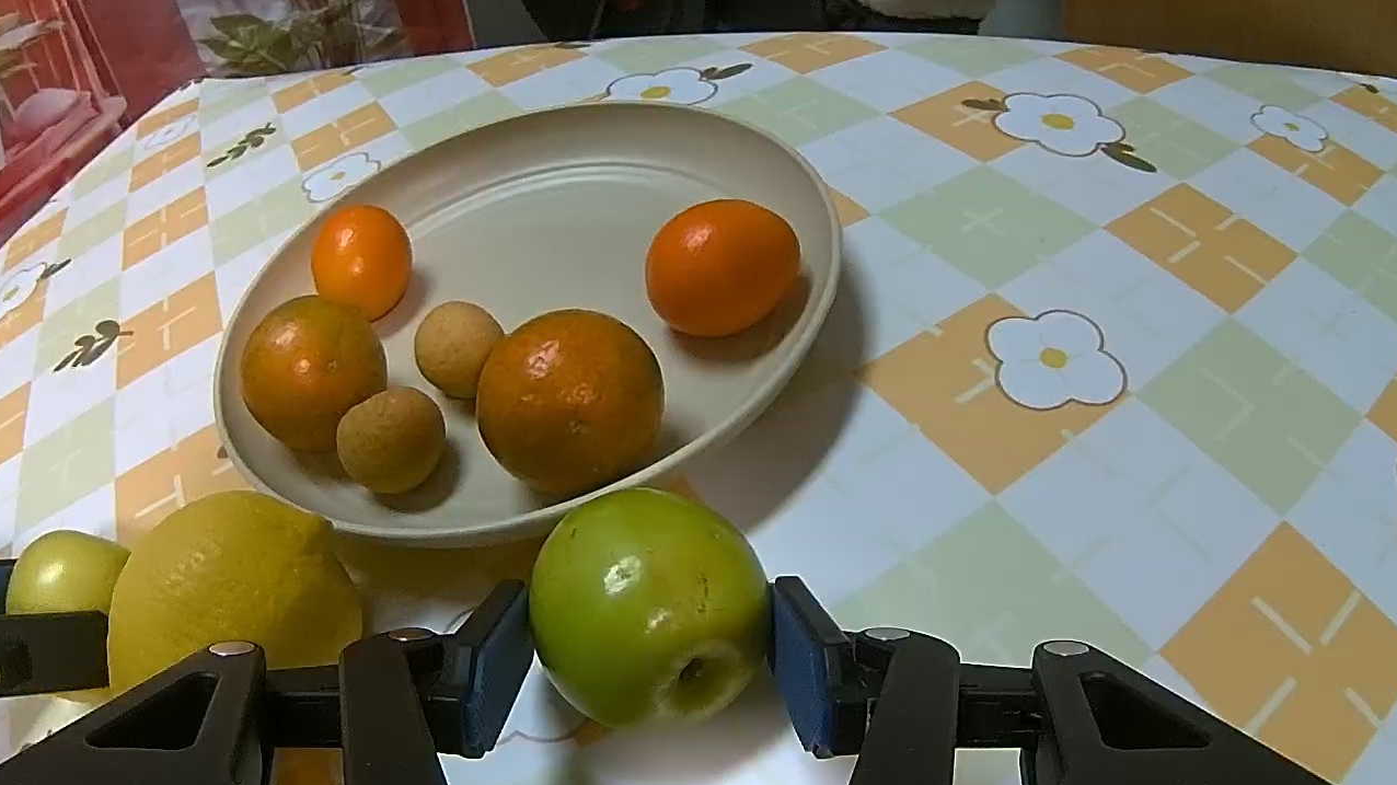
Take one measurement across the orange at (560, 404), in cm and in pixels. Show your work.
Real size: about 4.7 cm
Edge pixels: (481, 437), (659, 365)
Size in pixels = sqrt((659 - 481)^2 + (437 - 365)^2) = 192 px
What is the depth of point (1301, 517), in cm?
15.8
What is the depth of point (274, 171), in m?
0.395
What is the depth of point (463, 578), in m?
0.199
